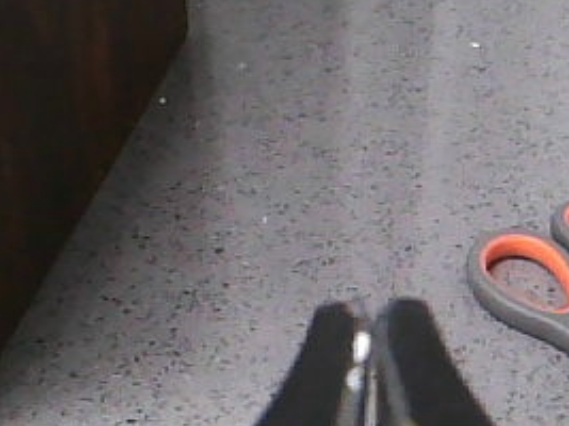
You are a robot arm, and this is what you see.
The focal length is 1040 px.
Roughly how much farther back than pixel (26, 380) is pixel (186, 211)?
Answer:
6.1 centimetres
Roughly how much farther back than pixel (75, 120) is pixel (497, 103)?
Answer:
8.2 centimetres
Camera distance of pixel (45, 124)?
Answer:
36.7 centimetres
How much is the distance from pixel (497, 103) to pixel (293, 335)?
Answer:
16.8 centimetres
